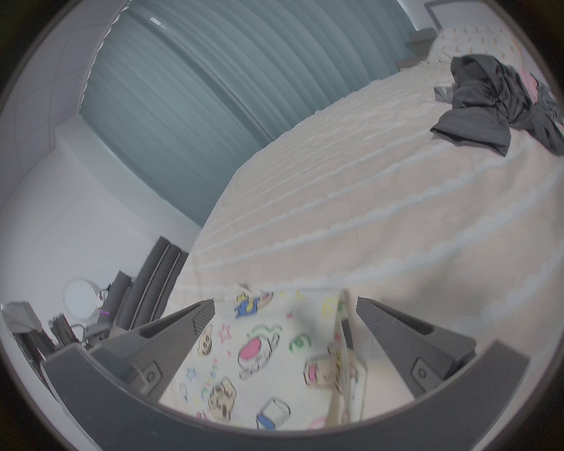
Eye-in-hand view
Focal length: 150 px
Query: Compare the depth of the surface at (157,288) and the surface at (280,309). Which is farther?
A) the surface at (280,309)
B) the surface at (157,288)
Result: B
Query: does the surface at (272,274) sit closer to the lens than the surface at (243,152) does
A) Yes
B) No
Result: A
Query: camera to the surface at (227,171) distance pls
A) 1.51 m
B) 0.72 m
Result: A
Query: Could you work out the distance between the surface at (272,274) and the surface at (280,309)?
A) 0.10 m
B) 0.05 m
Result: A
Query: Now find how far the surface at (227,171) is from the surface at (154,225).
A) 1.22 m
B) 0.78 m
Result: A
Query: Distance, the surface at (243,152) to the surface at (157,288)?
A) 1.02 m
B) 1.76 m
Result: B
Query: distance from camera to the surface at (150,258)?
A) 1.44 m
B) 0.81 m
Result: A
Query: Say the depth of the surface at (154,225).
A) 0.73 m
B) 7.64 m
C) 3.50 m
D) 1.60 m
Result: D
